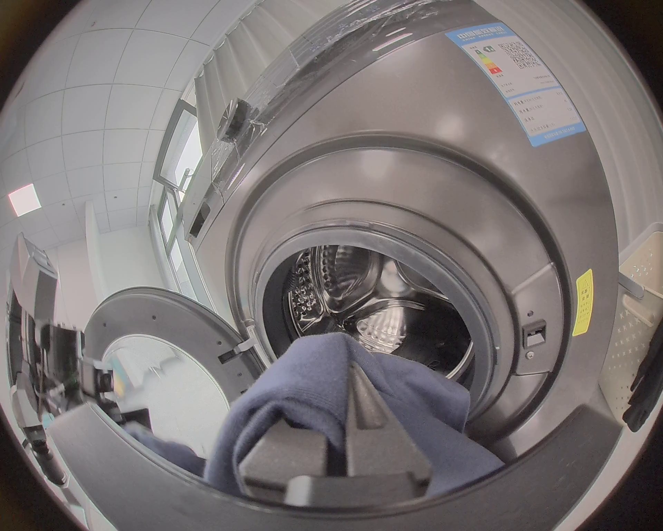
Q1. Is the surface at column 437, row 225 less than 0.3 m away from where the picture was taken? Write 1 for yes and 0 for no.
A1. 1

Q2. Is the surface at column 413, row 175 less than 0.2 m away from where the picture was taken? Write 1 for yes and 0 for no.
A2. 1

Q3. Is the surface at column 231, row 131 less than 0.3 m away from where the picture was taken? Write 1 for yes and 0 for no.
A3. 1

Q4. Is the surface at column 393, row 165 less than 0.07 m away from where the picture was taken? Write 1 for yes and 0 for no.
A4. 0

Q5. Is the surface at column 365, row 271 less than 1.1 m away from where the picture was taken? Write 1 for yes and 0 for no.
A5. 1

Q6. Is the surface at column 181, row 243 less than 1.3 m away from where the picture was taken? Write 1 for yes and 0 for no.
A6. 0

